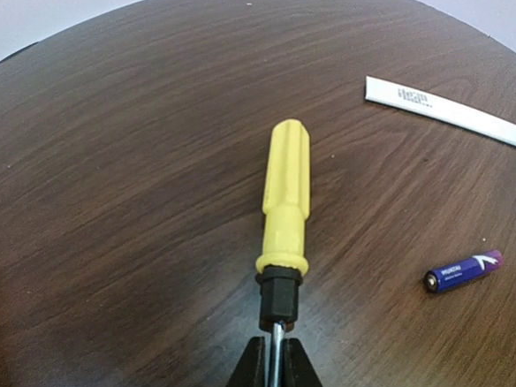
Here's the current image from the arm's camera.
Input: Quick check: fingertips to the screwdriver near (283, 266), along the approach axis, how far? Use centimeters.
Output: Around 2.0 cm
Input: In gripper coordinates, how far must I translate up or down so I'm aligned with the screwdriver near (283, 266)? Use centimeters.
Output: Up by 2.3 cm
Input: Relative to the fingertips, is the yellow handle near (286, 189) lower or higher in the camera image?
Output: Higher
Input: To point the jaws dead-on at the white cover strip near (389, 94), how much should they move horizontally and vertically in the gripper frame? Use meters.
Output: Right by 0.080 m / up by 0.074 m
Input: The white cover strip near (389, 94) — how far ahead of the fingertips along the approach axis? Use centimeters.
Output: Around 14.1 cm
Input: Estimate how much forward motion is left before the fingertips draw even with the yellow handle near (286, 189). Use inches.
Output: Around 1.9 in
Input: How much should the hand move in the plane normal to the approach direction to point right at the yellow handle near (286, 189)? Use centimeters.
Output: Right by 0.4 cm / up by 3.9 cm
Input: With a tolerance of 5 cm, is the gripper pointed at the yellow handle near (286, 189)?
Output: Yes
